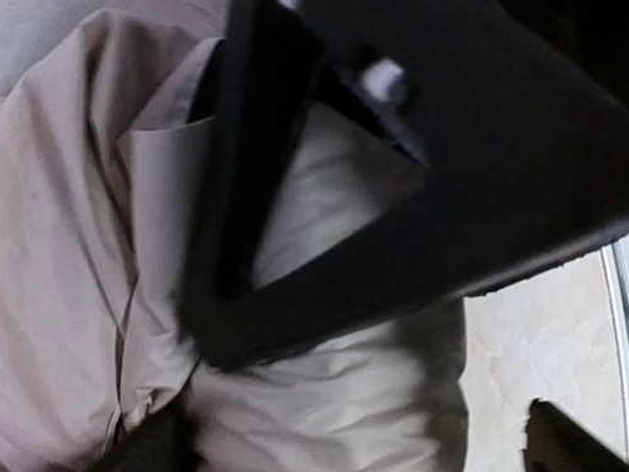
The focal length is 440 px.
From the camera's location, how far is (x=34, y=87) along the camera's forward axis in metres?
0.103

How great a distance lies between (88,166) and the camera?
0.102m

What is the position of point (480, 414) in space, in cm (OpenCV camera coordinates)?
(5.6, 6.3, 13.8)

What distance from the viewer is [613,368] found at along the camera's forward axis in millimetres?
171

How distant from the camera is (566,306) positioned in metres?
0.168

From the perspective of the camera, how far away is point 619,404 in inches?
6.58

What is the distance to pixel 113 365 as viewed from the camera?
95mm

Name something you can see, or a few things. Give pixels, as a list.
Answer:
- umbrella [335, 416]

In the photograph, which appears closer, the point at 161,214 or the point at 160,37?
the point at 161,214

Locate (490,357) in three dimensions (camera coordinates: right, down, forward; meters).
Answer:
(0.062, 0.044, 0.145)

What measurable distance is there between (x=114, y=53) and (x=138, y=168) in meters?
0.052

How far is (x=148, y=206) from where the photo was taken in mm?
81

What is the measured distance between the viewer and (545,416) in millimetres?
74

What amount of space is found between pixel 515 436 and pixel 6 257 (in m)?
0.172

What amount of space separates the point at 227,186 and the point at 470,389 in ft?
0.365

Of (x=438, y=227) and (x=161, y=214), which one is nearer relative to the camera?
(x=438, y=227)

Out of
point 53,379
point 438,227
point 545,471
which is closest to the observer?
point 438,227

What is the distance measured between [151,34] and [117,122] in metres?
0.033
